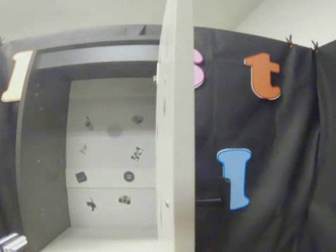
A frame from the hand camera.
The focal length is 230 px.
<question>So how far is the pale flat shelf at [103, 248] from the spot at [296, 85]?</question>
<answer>Approximately 0.435 m</answer>
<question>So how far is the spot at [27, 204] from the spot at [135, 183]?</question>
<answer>Approximately 0.151 m</answer>
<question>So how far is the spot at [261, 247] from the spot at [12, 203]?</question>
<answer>Approximately 0.490 m</answer>
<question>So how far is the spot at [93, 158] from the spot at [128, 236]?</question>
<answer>Approximately 0.128 m</answer>
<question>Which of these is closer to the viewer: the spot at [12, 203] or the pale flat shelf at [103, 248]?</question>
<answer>The pale flat shelf at [103, 248]</answer>
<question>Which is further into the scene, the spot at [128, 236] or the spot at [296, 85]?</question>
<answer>The spot at [296, 85]</answer>
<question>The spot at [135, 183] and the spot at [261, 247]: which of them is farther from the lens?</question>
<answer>The spot at [261, 247]</answer>
